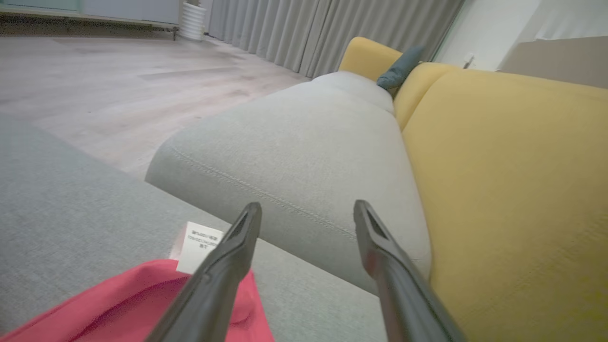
farther object (the point at (249,23) | the yellow backrest located at (513,190)):
The point at (249,23).
the point at (315,312) ↔ the yellow backrest located at (513,190) distance:
35.5cm.
the point at (249,23) / the point at (231,265) distance:
396.9cm.
d_depth(the point at (315,312), the point at (231,265)):
13.4cm.
the point at (83,255) range from camera:
17.8cm.
the point at (380,64) range from camera:
216.7cm.
